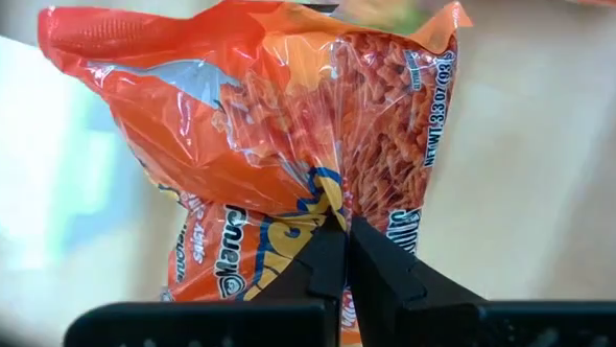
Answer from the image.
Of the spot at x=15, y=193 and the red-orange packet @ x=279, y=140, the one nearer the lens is the red-orange packet @ x=279, y=140.
